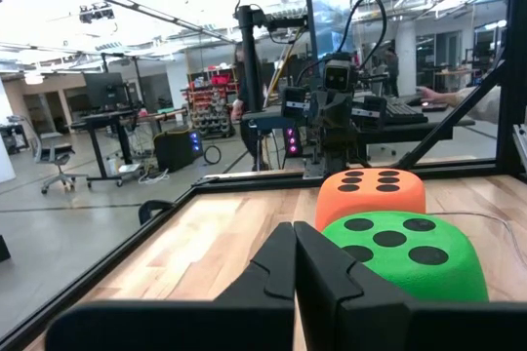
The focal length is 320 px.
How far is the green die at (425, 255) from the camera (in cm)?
16.5
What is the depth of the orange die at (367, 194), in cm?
23.4
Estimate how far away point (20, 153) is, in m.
6.178
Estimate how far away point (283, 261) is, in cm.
7.5
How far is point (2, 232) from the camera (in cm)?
347.8
